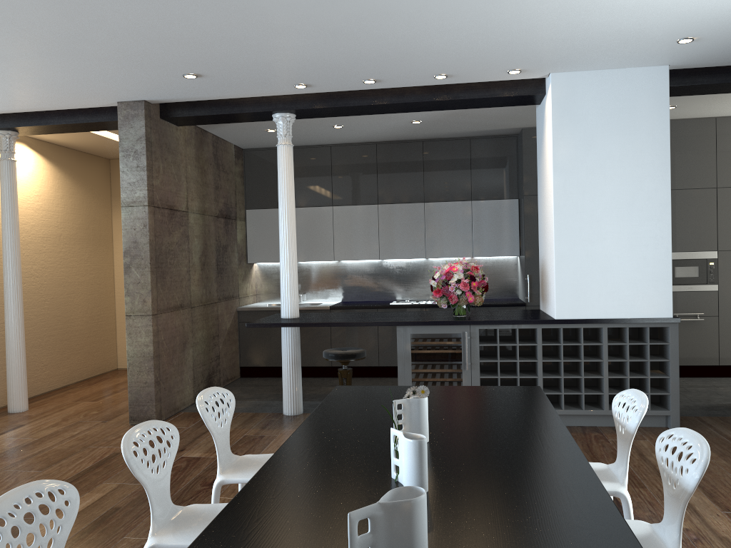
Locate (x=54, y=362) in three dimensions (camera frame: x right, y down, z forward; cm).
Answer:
(-376, 107, 765)

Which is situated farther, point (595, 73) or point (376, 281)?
point (376, 281)

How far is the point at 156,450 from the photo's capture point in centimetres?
259

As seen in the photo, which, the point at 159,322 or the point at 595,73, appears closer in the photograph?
the point at 595,73

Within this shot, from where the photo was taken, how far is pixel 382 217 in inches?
323

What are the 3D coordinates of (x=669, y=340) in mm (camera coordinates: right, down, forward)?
(2525, 548, 5251)

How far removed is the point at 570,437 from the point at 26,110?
581 centimetres

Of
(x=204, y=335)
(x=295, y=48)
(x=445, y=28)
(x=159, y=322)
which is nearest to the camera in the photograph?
(x=445, y=28)

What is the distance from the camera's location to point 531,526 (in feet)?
5.85

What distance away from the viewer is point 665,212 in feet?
17.0

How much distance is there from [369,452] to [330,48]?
3.07m

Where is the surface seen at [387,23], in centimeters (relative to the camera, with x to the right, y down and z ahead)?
(14, -161, 406)

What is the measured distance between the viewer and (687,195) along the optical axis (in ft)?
23.9

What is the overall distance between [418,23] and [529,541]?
3.33 metres

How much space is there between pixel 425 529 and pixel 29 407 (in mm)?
6431

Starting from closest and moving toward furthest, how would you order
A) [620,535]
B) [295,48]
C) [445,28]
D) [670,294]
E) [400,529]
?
[400,529] < [620,535] < [445,28] < [295,48] < [670,294]

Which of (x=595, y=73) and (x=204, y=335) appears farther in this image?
(x=204, y=335)

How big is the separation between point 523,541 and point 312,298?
717 cm

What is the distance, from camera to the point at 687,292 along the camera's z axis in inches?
288

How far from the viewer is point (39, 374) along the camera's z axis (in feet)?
24.2

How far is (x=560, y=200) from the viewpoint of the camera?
17.4ft

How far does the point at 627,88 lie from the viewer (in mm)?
5200

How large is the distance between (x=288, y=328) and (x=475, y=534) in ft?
14.7
